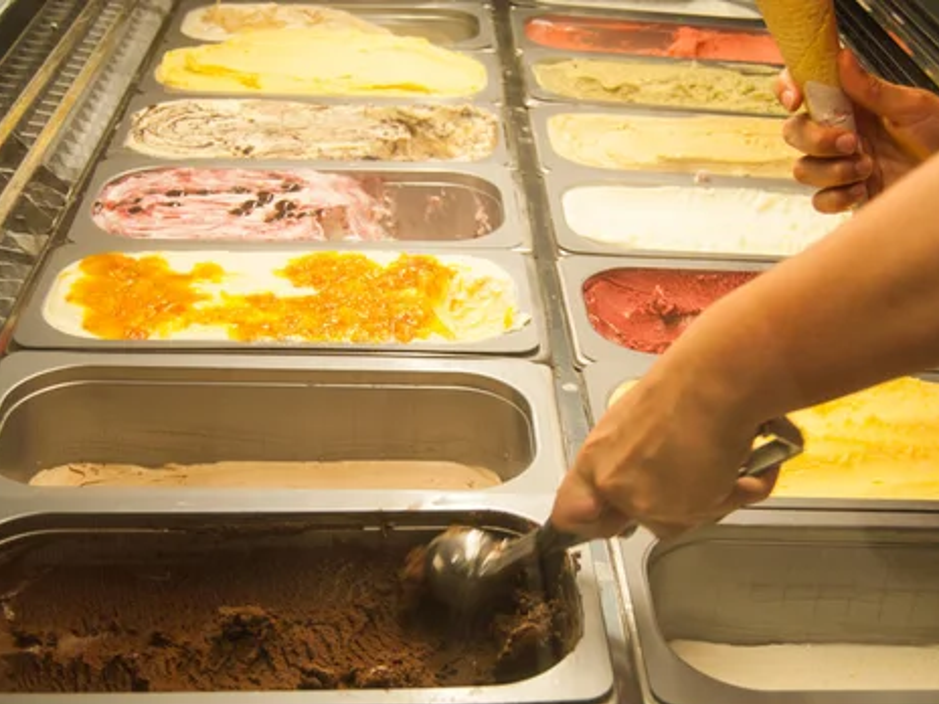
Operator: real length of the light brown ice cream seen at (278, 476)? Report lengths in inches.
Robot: About 11.8 in.
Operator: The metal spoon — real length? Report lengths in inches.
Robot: About 8.6 in, I think.
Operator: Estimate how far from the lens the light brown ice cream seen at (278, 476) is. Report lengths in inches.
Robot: It's 38.9 in away.
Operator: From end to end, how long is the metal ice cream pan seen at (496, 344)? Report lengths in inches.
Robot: Around 13.5 in long.
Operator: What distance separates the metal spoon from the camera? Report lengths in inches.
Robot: Roughly 33.1 in from the viewpoint.
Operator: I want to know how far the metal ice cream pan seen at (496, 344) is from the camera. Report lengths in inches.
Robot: Roughly 39.7 in from the viewpoint.
